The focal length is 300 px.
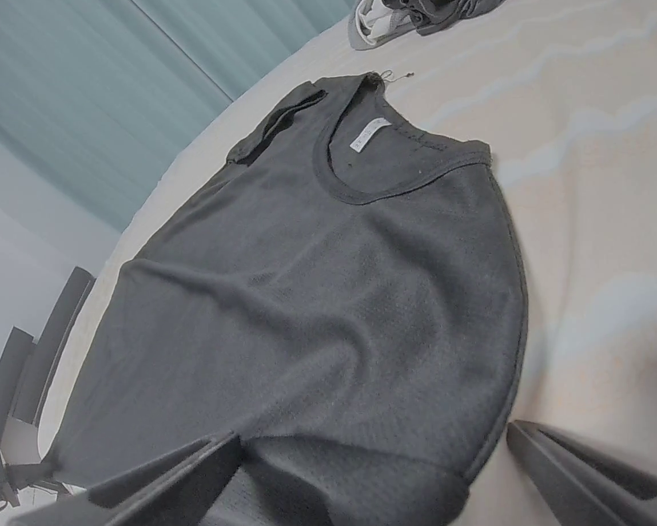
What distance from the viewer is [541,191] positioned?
97 millimetres

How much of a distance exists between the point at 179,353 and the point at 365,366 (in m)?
0.17

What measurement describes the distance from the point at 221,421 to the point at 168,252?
0.962 ft

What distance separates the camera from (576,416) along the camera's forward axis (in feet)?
0.18

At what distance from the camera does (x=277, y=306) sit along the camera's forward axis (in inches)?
6.17

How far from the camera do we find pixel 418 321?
3.84 inches

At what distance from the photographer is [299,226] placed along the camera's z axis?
190 mm

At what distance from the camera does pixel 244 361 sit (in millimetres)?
153

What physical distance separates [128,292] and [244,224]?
306mm

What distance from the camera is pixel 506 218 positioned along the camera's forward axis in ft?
0.32

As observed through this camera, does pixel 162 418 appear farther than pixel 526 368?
Yes

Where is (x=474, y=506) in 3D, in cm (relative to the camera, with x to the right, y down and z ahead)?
(3.8, 6.5, 5.8)

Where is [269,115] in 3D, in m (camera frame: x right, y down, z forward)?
(-0.081, -0.196, 0.375)

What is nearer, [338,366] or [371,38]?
[338,366]

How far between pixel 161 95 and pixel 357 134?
73.89 inches

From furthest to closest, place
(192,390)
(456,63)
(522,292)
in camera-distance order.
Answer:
(456,63) → (192,390) → (522,292)

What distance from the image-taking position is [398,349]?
0.10m

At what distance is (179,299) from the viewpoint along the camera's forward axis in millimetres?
263

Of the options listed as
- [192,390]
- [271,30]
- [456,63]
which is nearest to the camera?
[192,390]

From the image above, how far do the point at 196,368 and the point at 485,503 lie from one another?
0.590ft

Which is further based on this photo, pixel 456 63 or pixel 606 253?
pixel 456 63

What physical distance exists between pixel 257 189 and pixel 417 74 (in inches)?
6.92

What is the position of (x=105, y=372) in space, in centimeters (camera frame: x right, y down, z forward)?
(-28.8, 13.1, 31.8)
